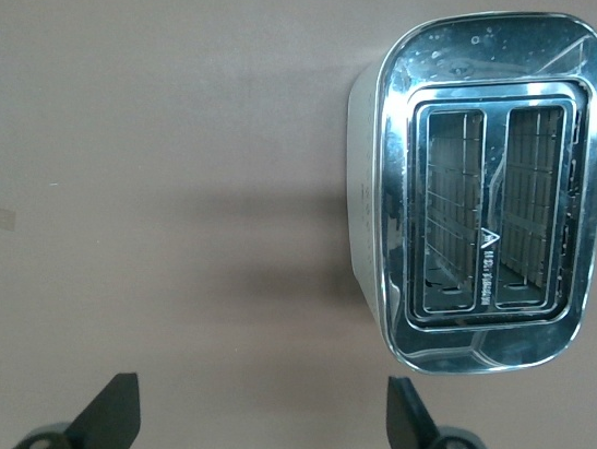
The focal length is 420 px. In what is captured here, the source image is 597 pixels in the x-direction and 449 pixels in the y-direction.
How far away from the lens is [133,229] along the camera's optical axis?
47.3cm

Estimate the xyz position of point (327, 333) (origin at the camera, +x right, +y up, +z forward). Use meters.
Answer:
(0.035, -0.131, 0.503)

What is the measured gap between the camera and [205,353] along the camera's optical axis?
0.506m

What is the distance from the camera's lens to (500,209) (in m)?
0.288

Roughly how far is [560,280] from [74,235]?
18.68 inches

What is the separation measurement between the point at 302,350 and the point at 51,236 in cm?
31.8

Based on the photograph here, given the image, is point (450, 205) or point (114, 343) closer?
point (450, 205)

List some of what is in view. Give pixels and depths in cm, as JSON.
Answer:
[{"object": "toaster", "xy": [488, 61], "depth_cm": 26.5}]

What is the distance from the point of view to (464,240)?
0.313 metres

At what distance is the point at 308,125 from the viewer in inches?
17.79

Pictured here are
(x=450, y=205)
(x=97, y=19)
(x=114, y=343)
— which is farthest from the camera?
(x=114, y=343)

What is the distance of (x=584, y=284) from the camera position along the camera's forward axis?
30.2 centimetres

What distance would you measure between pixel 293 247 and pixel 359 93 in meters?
0.188

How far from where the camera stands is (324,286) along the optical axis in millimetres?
490

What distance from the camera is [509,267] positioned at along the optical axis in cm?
35.3

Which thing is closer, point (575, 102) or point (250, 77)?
point (575, 102)

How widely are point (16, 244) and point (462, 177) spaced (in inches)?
18.61

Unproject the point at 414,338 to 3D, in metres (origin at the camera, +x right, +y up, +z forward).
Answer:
(0.084, -0.082, 0.305)
